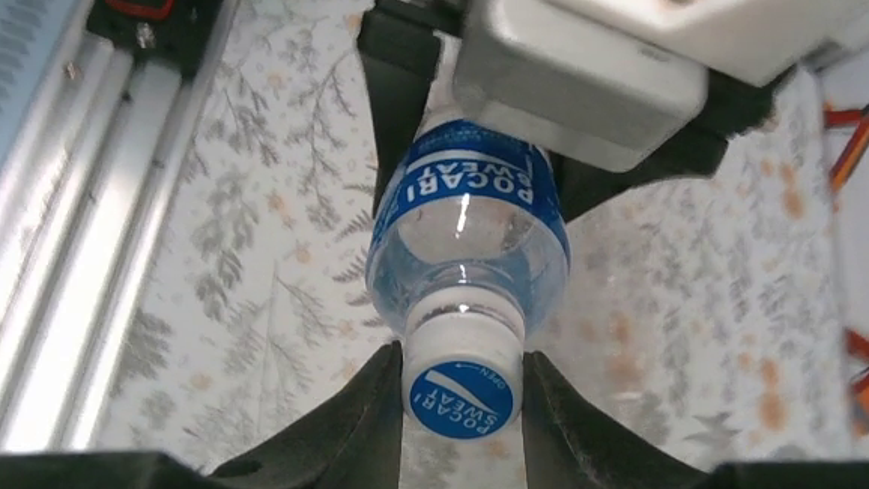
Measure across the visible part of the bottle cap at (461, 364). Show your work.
Actual span ≈ 3.8 cm
Opposite edges: (460, 440), (464, 286)
Span in pixels = √((464 − 460)² + (440 − 286)²) = 154 px
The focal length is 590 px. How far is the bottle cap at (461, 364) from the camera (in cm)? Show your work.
Depth = focal length × actual span / span in pixels = 590 × 3.8 / 154 = 14.6 cm
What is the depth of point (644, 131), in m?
0.109
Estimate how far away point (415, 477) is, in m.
0.413
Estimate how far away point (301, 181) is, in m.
0.429
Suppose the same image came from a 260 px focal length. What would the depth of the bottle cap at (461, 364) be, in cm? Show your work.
Depth = focal length × actual span / span in pixels = 260 × 3.8 / 154 = 6.4 cm
